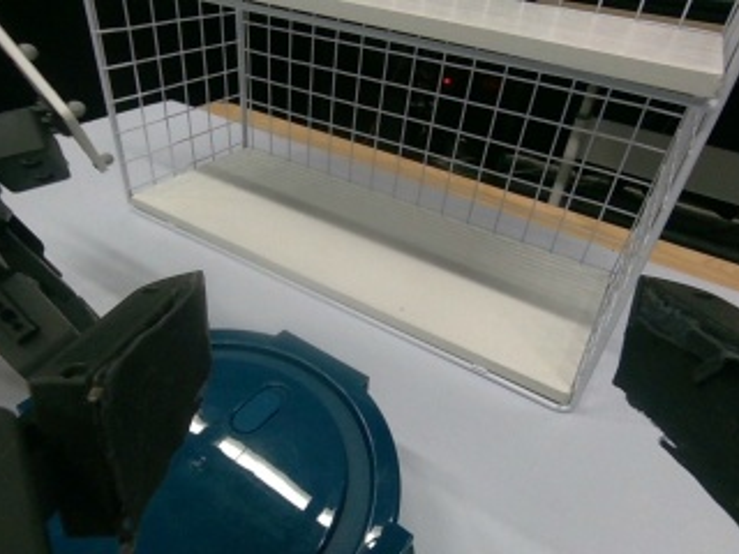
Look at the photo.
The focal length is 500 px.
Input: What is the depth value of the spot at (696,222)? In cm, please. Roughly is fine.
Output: 192 cm.
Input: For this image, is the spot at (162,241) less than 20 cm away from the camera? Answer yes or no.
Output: No.
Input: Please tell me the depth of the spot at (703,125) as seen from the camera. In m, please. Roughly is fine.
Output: 0.21 m.
